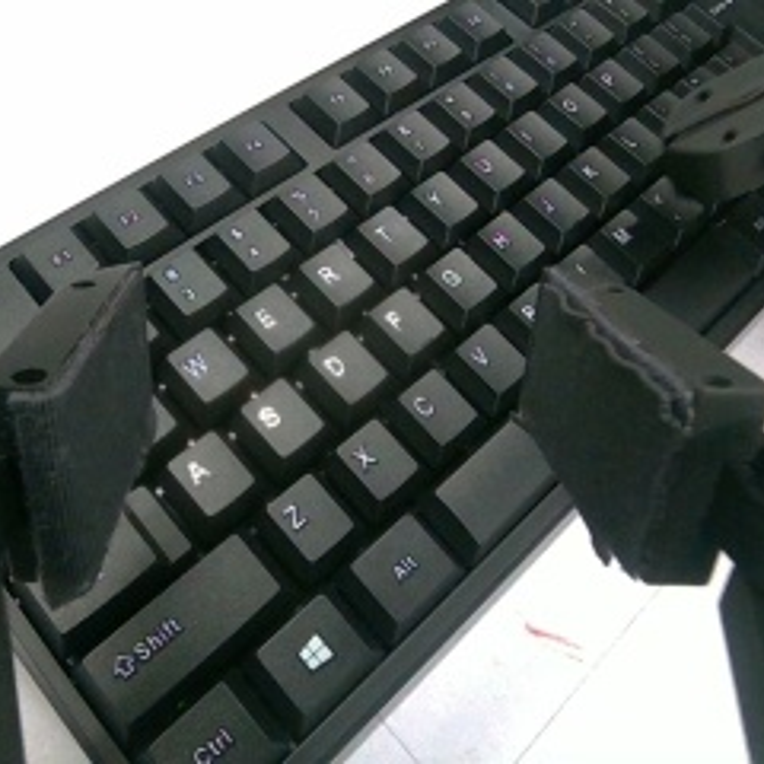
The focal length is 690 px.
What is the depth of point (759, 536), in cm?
7.1
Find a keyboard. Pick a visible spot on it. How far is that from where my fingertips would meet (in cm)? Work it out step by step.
Where the fingertips would meet: at (323, 351), depth ≈ 10.8 cm
Keyboard: at (345, 230), depth ≈ 17.1 cm
Ahead = object depth − fingertip depth = 17.1 − 10.8 = 6.3 cm
Right of the fingertips ≈ 0.8 cm
Down from the fingertips ≈ -3.3 cm
Straight-line distance = √(ahead² + right² + down²) = √(6.3² + 0.8² + (-3.3)²) = 7.2 cm
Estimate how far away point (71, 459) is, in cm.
8.1
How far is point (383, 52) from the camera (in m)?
0.19
